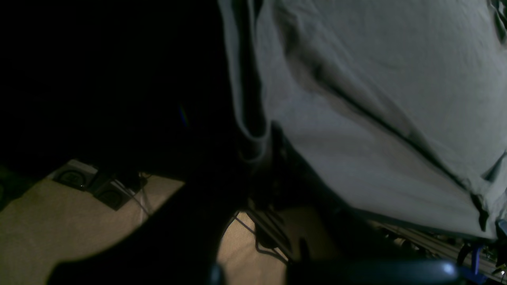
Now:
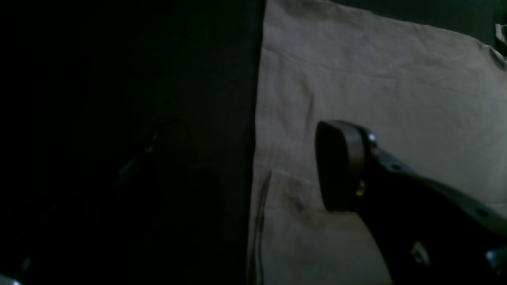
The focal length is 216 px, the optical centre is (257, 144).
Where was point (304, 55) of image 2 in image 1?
out of view
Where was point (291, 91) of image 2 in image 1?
out of view
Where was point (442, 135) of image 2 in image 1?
[453, 60]
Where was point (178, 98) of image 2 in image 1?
out of view
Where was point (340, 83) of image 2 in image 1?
out of view
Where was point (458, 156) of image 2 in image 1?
[456, 94]
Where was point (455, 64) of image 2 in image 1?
out of view
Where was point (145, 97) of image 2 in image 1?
out of view
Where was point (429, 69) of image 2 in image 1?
out of view
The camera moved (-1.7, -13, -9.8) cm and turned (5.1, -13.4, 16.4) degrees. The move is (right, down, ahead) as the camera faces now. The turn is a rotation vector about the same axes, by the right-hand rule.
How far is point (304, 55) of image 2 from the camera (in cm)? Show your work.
In image 1: out of view, so can't triangulate
Depth by eye ~ 25.0 cm
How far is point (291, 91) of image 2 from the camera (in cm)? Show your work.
In image 1: out of view, so can't triangulate
Depth by eye ~ 24.3 cm
